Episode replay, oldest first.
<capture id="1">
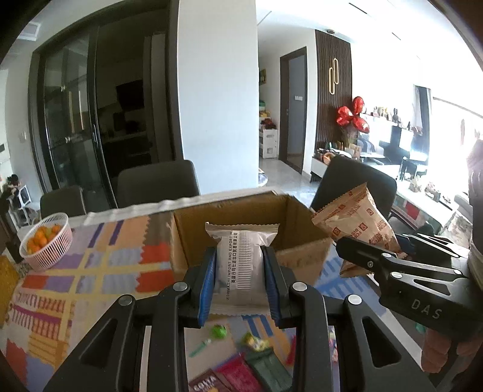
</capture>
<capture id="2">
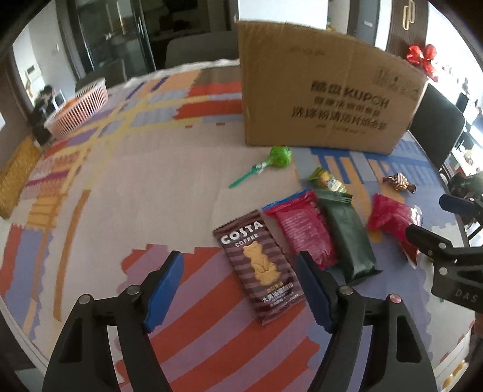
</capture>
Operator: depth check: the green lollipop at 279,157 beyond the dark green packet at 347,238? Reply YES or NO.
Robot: YES
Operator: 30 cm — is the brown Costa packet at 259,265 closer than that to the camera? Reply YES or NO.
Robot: YES
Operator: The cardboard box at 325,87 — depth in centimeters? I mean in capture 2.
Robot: 14.3
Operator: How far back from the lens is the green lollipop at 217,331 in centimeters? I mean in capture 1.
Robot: 24.4
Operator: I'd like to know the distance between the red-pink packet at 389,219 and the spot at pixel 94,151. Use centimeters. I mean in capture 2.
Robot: 45.6
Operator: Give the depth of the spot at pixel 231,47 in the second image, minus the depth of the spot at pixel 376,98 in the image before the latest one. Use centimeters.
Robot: -154.6
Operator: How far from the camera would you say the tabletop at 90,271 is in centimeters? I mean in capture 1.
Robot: 34.8
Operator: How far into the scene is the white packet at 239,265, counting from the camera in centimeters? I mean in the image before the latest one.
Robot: 10.6
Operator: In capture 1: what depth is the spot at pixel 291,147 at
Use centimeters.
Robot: 352.9
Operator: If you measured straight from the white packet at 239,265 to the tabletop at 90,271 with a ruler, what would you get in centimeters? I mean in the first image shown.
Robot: 48.2
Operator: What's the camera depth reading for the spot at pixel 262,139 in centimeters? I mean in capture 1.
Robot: 349.4
